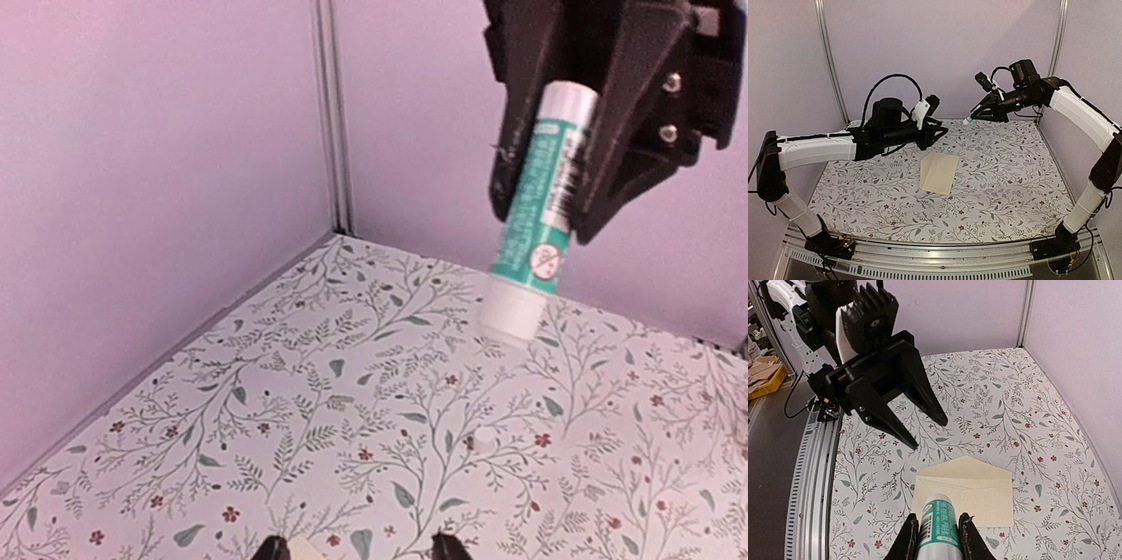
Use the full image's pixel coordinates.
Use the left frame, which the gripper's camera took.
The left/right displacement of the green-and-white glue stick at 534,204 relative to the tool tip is 4 cm to the right.
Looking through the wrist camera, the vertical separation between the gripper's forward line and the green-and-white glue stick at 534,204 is 7 cm up.
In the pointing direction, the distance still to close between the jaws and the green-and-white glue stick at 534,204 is 5 cm.
